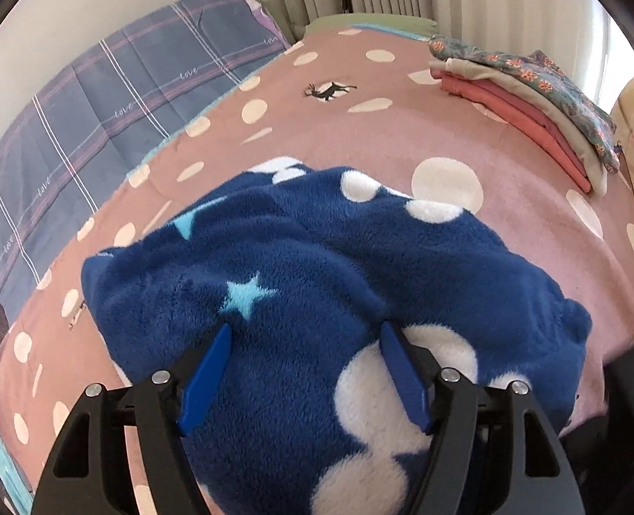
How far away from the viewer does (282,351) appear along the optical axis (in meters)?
0.100

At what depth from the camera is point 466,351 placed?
0.291 feet

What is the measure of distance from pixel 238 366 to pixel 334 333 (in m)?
0.042

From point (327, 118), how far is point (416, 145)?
14.5cm

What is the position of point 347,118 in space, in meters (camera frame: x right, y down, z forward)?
(0.041, -0.180, 0.301)

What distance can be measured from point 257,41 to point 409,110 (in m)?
0.862

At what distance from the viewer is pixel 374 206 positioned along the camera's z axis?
13.7 centimetres

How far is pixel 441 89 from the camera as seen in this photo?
0.324 meters

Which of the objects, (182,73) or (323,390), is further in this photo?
(182,73)

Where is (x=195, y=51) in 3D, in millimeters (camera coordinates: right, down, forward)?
(-418, -730, 621)

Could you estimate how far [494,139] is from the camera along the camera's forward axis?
22.5 cm

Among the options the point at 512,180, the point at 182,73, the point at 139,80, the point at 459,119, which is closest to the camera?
the point at 512,180

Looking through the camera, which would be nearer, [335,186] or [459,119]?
[335,186]

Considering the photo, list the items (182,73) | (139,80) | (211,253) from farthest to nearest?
(182,73) → (139,80) → (211,253)

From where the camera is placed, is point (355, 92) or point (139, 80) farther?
point (139, 80)

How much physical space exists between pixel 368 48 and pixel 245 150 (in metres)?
0.461

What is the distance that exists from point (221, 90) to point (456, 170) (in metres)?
0.809

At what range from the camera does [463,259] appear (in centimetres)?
10.4

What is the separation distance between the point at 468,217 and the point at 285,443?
134 mm

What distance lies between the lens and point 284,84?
51.7 cm

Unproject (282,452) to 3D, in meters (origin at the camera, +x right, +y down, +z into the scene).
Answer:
(-0.012, 0.073, 0.076)

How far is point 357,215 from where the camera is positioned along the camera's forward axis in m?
0.135

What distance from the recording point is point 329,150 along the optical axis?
0.275 meters
